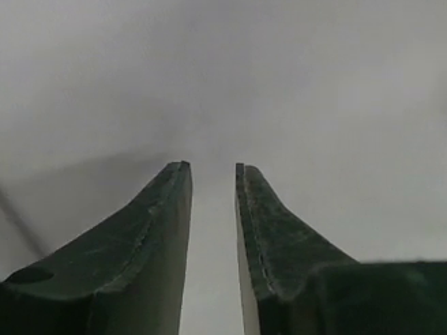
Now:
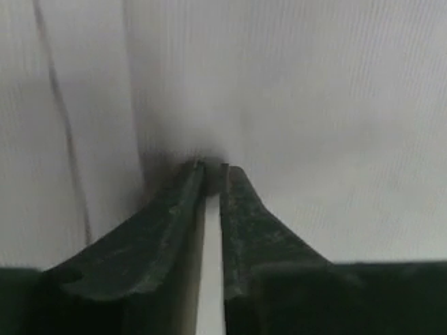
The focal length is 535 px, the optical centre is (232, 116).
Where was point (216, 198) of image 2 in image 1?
on the gripper
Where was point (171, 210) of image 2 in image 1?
on the gripper
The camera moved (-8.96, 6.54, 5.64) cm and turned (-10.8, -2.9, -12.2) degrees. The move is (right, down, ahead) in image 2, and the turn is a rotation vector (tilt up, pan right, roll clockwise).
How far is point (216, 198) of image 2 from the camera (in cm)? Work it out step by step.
Same point in image 1: it moves with the camera, so can't triangulate
Estimated depth ≈ 11.2 cm
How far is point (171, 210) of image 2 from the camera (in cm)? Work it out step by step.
Same point in image 1: it moves with the camera, so can't triangulate
Estimated depth ≈ 10.4 cm
